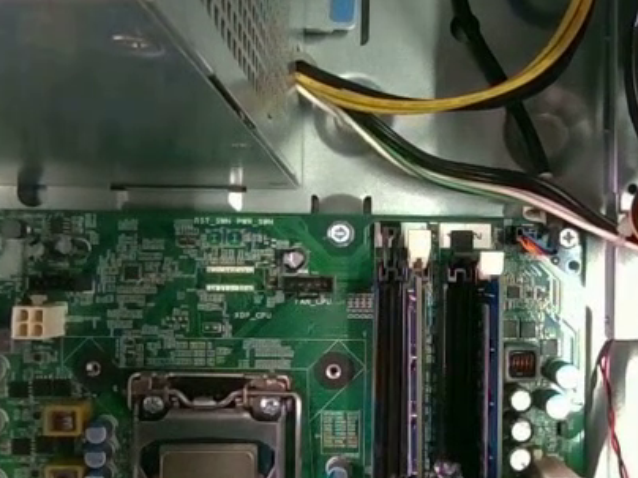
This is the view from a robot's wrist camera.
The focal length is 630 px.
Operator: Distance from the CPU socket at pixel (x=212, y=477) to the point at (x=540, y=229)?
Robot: ~0.128 m.
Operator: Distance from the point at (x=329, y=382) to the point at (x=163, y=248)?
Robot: ~0.067 m.
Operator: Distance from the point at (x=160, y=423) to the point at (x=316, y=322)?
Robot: ~0.057 m.
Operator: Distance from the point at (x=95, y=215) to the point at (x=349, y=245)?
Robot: ~0.081 m.
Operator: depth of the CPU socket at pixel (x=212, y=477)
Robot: ~0.193 m.
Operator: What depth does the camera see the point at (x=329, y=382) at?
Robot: ~0.198 m.
